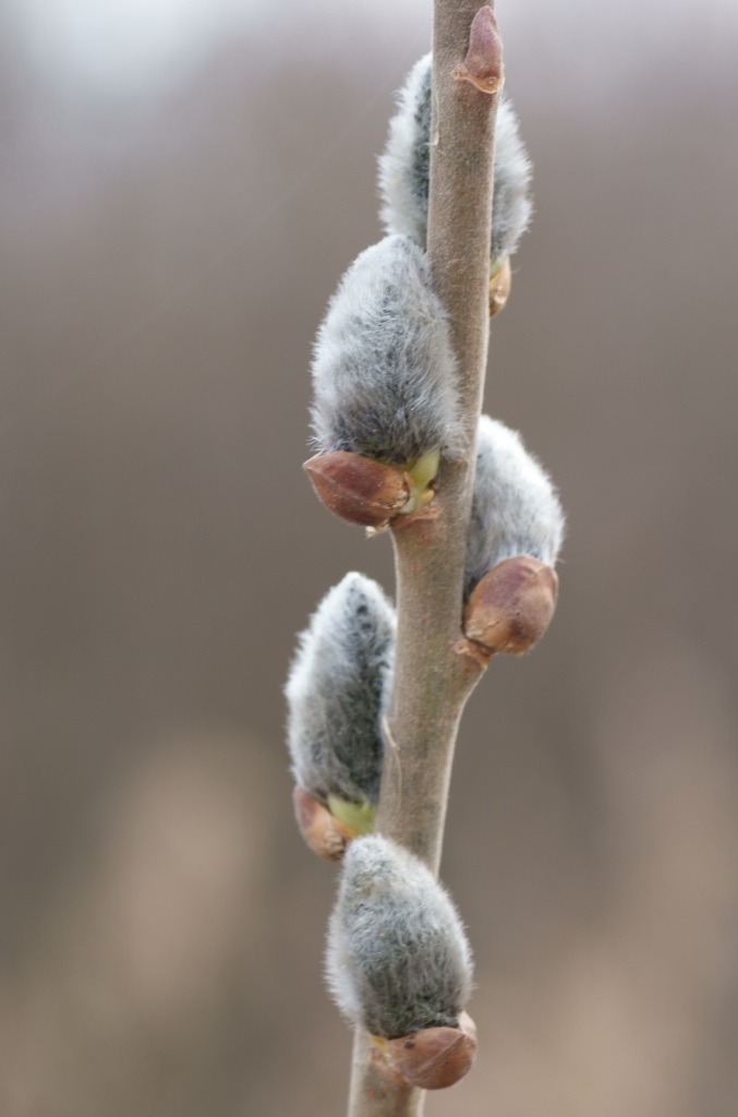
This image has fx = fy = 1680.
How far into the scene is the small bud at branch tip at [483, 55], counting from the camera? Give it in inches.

4.3 in.

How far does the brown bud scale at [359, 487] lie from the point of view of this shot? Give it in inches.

4.4 in.

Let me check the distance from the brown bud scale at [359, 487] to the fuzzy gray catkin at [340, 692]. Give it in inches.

0.9 in.

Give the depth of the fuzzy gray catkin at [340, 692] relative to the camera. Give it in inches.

5.1 in.

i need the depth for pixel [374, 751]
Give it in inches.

5.0 in.

